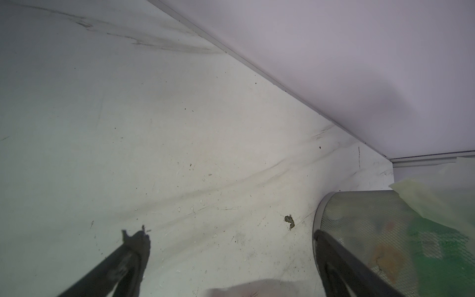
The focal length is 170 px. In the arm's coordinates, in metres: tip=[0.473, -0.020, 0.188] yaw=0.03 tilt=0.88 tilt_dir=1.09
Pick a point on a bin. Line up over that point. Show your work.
Bin: pixel (385, 231)
Where the gripper would land: (173, 214)
Error right in the picture: about 0.325 m
Error up in the picture: about -0.034 m
Picture right, in the arm's axes = (cos(yaw), sin(yaw)) = (cos(0.03), sin(0.03)) = (1.000, 0.030)
Picture up, in the arm's axes = (-sin(yaw), cos(yaw)) = (-0.030, 1.000)
Move = error right * picture right + error up * picture up = 0.325 * (1.000, 0.030) + (-0.034) * (-0.030, 1.000) = (0.326, -0.024) m
Target = tip + move = (0.473, -0.020) + (0.326, -0.024) = (0.799, -0.044) m
Distance to move = sqrt(0.326^2 + (-0.024)^2) = 0.327 m
Lined up already (within 0.02 m)? 0.327 >= 0.02, so no
